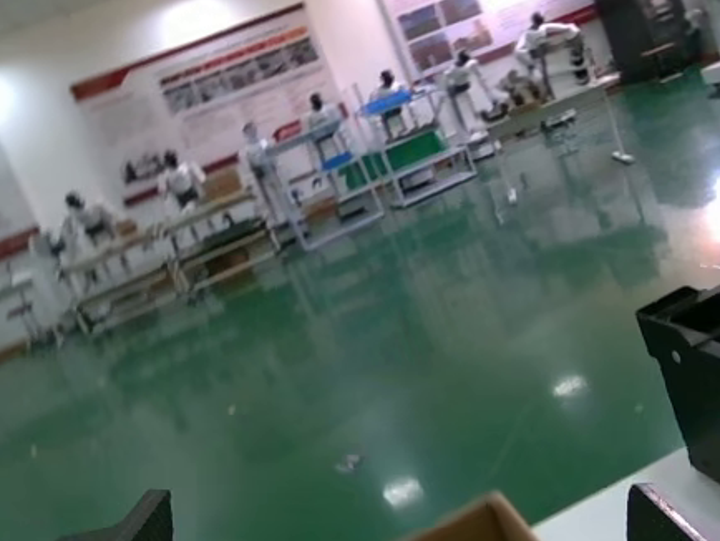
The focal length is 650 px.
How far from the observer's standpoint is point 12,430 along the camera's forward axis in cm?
469.6

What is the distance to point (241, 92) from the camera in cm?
713.3

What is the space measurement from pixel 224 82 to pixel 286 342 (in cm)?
393.8

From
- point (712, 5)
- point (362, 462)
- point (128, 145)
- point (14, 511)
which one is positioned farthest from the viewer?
point (128, 145)

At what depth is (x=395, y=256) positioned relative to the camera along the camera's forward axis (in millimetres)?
5109

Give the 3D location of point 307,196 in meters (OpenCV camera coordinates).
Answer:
(-0.545, -0.780, 6.846)

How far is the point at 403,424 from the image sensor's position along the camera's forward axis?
2737mm

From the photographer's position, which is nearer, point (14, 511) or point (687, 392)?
point (687, 392)

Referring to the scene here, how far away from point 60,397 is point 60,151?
2917 millimetres

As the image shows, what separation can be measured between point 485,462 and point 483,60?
6.217m

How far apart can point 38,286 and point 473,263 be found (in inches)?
184.25

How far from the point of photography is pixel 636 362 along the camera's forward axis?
2.446 m

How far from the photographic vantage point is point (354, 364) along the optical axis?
3.491 meters

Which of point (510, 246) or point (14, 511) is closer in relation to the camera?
point (14, 511)

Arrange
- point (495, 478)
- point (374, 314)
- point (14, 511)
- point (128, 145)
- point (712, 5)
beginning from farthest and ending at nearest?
point (128, 145), point (712, 5), point (374, 314), point (14, 511), point (495, 478)

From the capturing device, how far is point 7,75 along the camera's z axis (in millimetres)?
6571

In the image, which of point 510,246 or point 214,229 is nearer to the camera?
point 510,246

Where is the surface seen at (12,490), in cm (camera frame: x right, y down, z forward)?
(-191.9, 121.1, 369.3)

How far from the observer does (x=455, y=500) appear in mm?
2164

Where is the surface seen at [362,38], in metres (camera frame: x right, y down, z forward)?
(0.030, -2.653, 7.325)

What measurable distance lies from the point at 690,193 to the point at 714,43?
3180 mm

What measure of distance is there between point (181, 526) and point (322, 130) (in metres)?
4.684

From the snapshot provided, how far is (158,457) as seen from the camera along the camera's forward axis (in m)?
3.367
